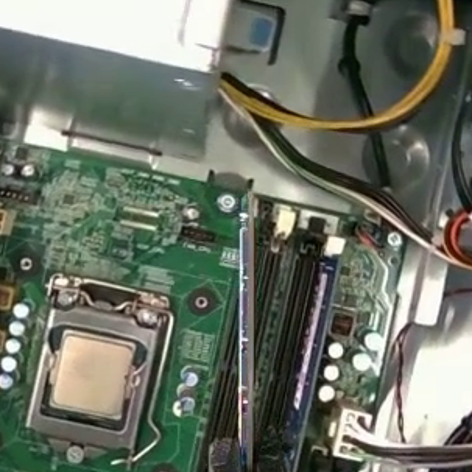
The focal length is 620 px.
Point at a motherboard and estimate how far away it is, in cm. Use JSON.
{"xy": [22, 329], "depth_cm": 25.0}
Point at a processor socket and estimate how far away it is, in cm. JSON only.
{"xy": [103, 357], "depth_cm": 25.2}
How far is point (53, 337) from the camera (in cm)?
25.3
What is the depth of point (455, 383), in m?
0.28
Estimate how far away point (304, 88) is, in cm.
27.4
